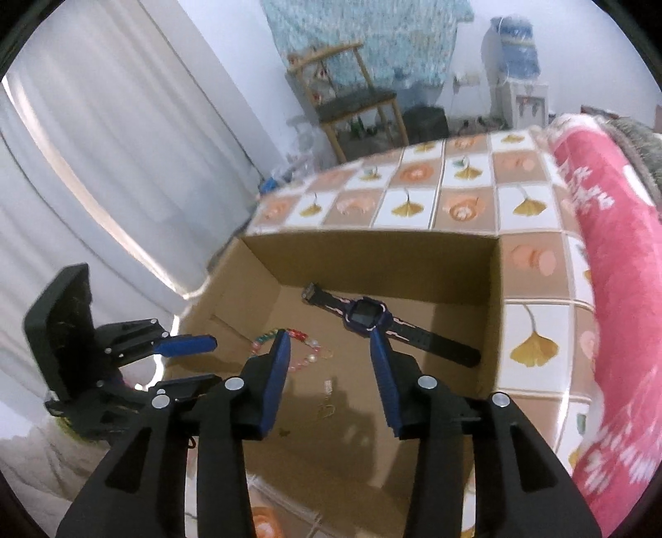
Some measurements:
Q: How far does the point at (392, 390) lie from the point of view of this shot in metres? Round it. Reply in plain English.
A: From the lens, the point at (392, 390) is about 0.08 m away.
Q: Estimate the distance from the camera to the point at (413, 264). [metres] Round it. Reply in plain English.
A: The point at (413, 264) is at a depth of 0.23 m.
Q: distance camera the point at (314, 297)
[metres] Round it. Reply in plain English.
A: Measured from the camera, the point at (314, 297) is 0.34 m away.
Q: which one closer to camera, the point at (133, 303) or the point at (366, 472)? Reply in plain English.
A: Of the two, the point at (133, 303) and the point at (366, 472), the one nearest the camera is the point at (366, 472).
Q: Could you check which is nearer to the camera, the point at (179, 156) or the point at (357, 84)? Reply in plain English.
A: In the comparison between the point at (179, 156) and the point at (357, 84), the closer to the camera is the point at (179, 156).
